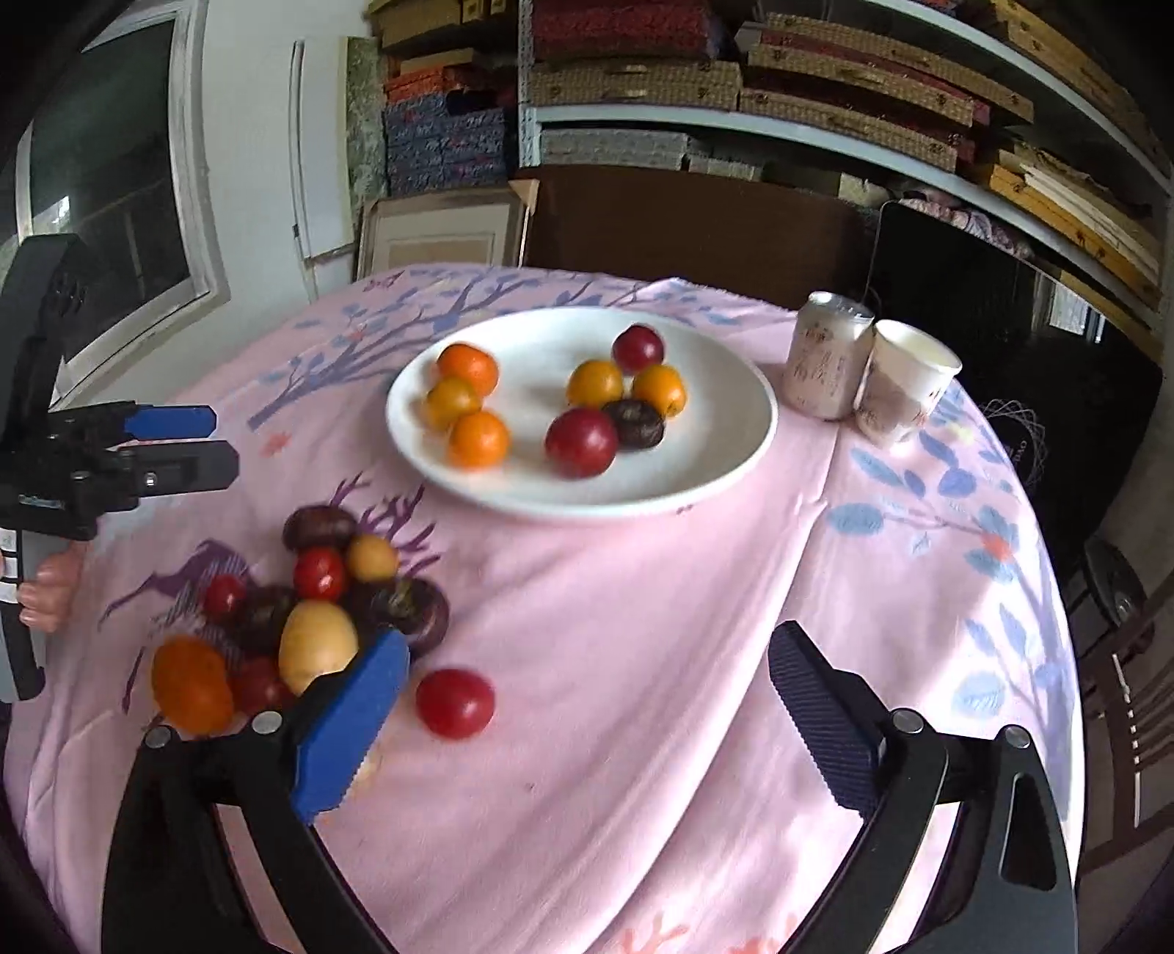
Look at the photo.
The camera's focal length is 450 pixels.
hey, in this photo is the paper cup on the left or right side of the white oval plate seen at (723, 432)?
right

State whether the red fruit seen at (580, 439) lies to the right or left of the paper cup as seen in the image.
left

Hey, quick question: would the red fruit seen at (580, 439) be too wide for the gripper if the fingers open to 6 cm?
no

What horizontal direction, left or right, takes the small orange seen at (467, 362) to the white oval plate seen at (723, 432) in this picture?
right

